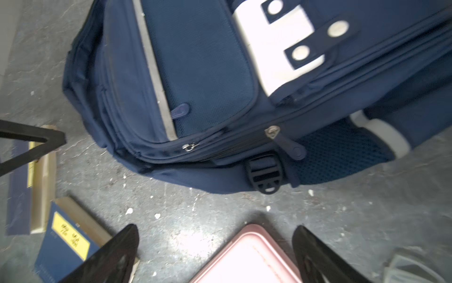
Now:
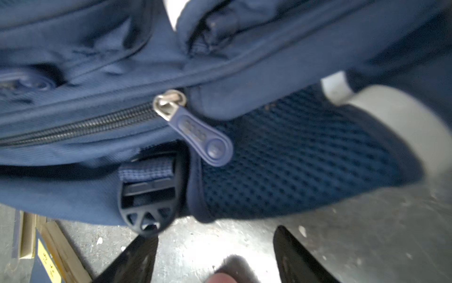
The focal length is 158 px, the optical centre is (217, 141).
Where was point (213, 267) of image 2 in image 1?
[244, 222]
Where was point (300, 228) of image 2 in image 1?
[309, 190]
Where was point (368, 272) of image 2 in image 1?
[348, 214]
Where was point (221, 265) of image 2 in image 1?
[250, 220]
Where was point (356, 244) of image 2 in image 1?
[343, 198]
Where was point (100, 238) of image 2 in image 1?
[130, 209]
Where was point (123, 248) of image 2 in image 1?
[157, 215]
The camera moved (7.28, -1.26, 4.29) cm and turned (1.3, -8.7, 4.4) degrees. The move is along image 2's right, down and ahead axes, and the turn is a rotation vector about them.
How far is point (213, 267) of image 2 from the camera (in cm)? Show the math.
In image 1: (244, 222)
Lens distortion: small, but non-square pixels can throw off triangulation
Estimated depth ≈ 14.2 cm
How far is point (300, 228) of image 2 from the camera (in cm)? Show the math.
In image 1: (309, 190)
Lens distortion: small, but non-square pixels can throw off triangulation
Estimated depth ≈ 11.6 cm
